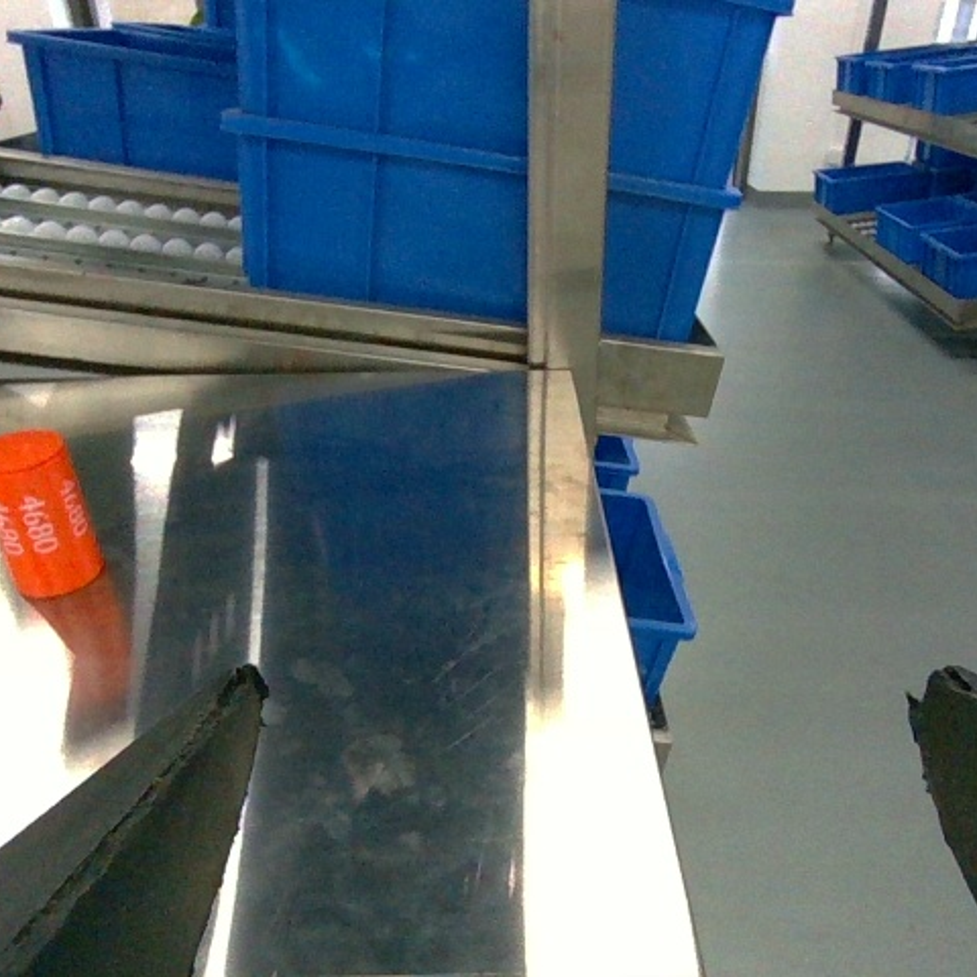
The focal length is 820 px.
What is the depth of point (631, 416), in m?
0.862
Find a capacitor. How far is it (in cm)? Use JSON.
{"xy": [35, 511], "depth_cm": 43.2}
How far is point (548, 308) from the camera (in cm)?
72.3
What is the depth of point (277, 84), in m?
0.724
